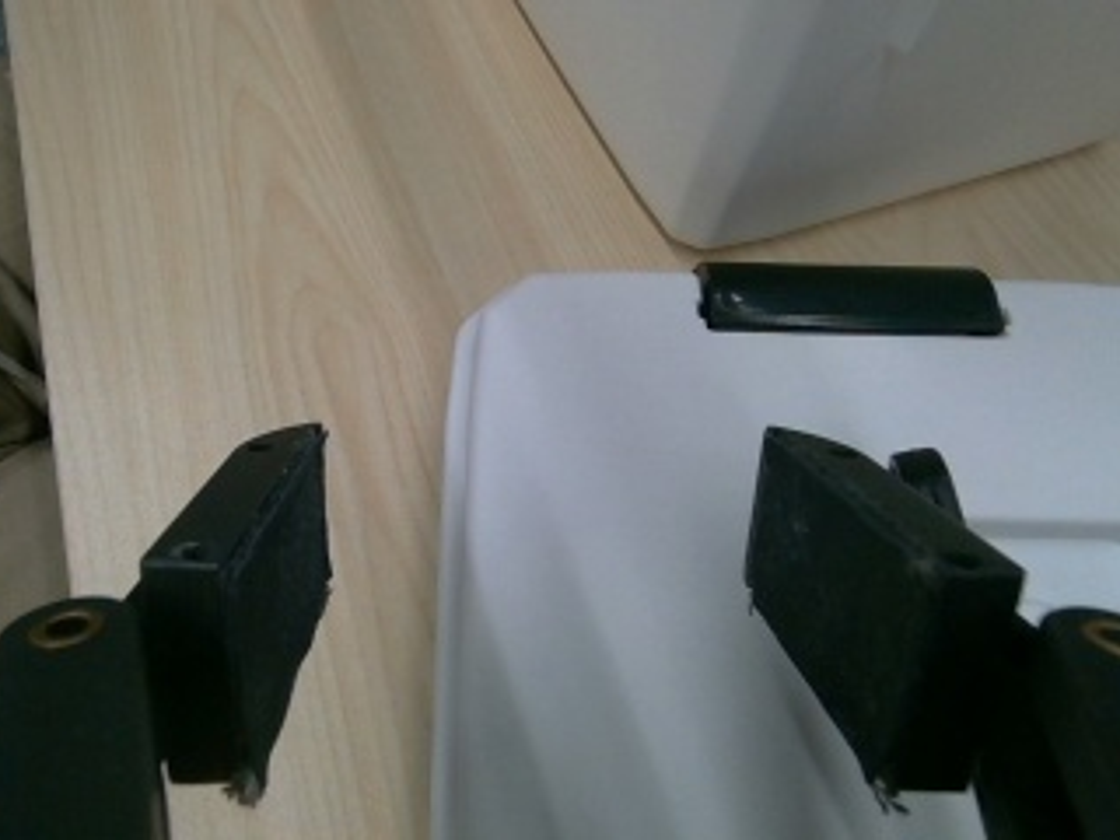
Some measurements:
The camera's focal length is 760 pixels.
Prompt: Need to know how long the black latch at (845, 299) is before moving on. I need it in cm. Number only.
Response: 6.7

